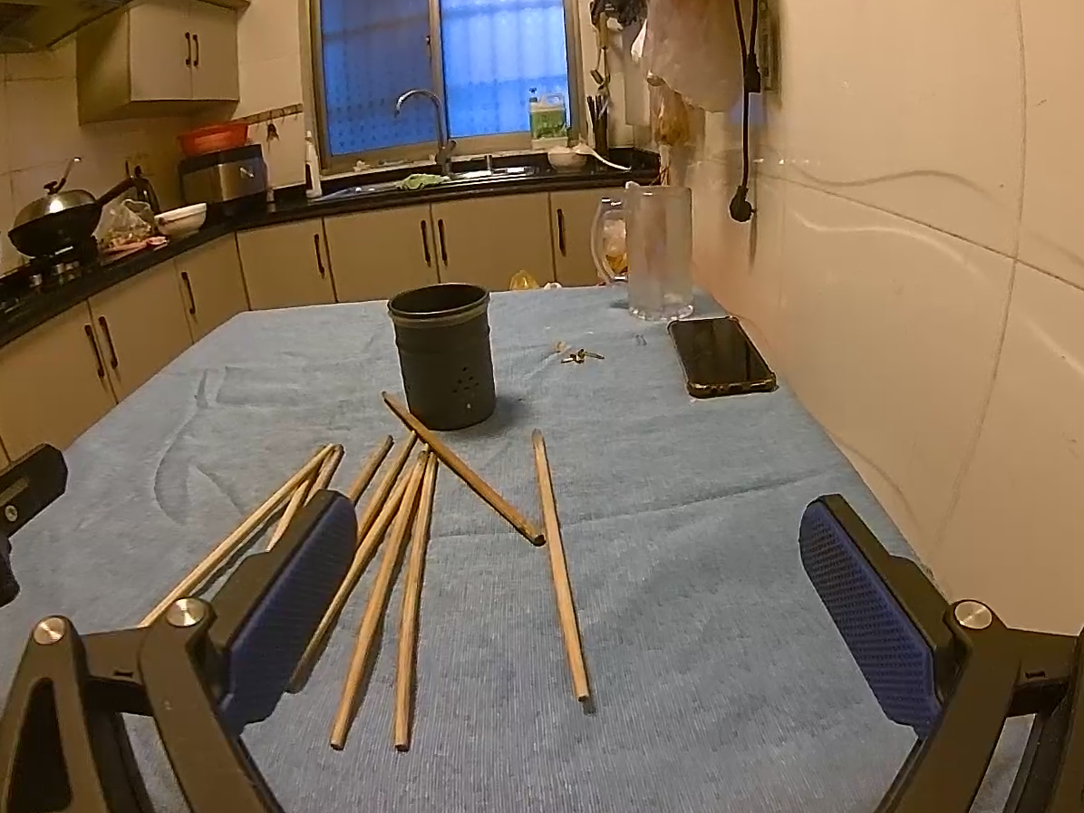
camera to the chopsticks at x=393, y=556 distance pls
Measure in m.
Approximately 0.290 meters
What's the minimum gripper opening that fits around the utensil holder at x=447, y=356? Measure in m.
Approximately 0.073 meters
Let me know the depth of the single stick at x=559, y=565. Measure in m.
Approximately 0.279 meters
